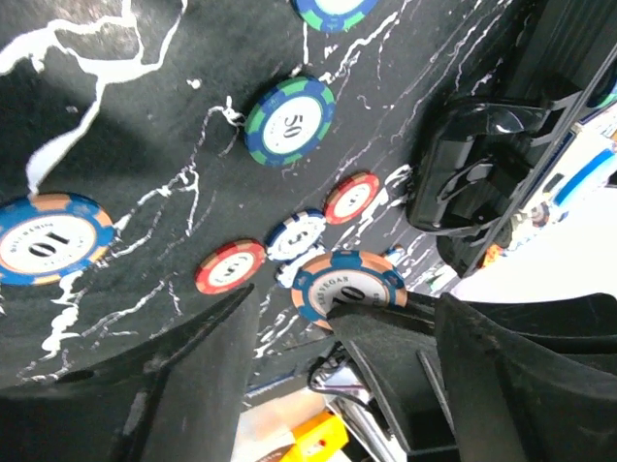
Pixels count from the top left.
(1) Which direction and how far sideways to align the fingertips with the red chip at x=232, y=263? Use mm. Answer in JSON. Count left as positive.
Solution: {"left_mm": 59}
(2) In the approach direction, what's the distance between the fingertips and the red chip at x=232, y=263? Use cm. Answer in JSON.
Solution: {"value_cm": 4.8}
